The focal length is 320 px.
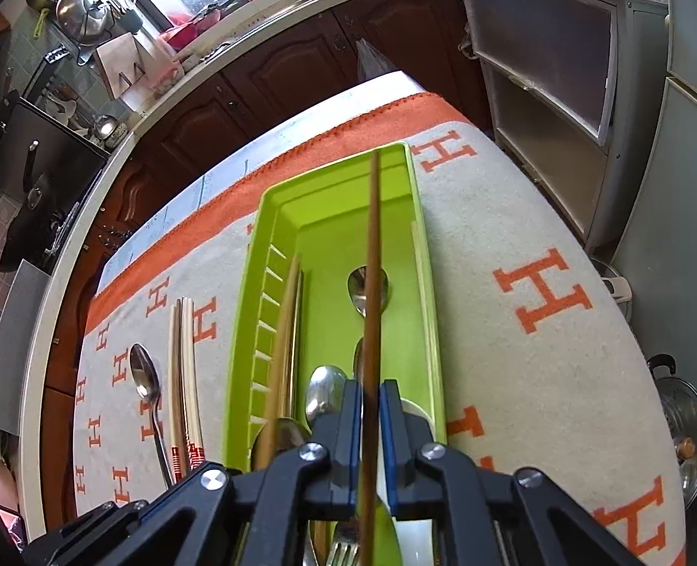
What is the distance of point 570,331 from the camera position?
14.1cm

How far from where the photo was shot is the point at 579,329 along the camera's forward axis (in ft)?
0.455

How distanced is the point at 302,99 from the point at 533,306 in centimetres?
95.7

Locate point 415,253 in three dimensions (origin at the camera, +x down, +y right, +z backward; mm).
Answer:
(-19, 43, -199)

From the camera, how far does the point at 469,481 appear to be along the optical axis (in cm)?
6.1

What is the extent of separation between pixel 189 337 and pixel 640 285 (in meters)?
0.819

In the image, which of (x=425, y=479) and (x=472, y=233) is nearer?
(x=425, y=479)

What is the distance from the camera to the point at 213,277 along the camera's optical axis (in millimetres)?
297

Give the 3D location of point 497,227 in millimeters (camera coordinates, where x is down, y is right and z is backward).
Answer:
(-38, 98, -191)

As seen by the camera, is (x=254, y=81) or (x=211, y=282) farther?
(x=254, y=81)

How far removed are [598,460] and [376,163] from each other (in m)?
0.204

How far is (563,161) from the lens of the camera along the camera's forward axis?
632mm

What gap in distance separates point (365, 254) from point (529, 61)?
0.704 meters

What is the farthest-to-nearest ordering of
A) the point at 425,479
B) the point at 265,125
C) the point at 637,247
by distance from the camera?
the point at 265,125 > the point at 637,247 > the point at 425,479

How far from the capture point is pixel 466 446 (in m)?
0.138

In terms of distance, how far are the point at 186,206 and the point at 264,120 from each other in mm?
620

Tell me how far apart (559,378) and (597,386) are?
23 millimetres

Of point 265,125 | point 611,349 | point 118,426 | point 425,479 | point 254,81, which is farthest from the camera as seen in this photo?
point 265,125

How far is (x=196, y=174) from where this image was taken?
0.988 meters

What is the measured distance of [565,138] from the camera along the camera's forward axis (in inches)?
22.49

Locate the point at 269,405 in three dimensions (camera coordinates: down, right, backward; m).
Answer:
(0.074, -0.050, -0.181)

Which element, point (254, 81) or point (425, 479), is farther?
point (254, 81)

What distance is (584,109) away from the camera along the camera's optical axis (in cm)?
42.5
